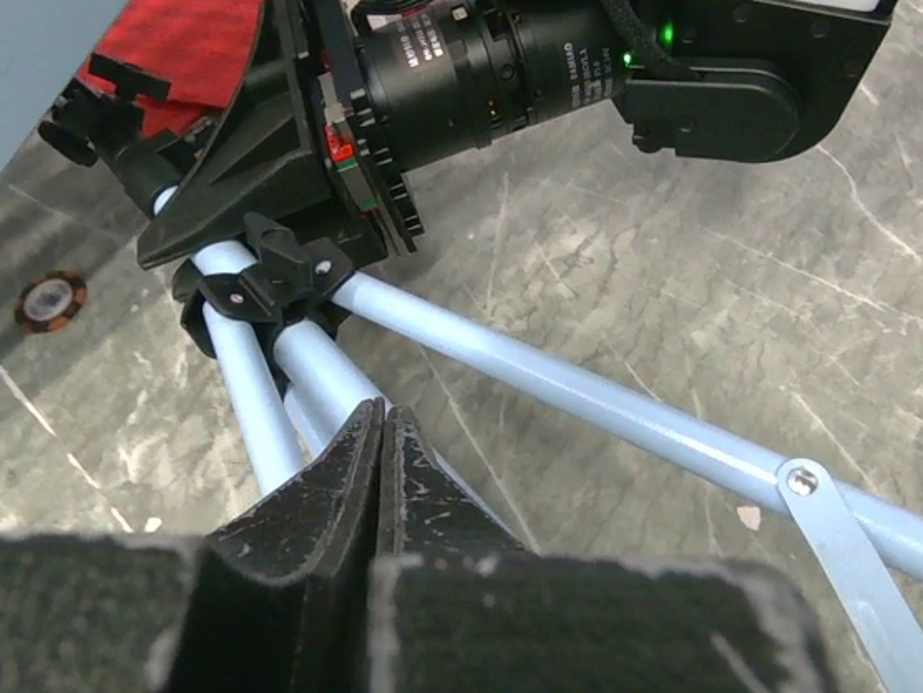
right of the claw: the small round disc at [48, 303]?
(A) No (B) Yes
A
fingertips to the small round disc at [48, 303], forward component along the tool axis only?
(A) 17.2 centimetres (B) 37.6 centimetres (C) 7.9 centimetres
A
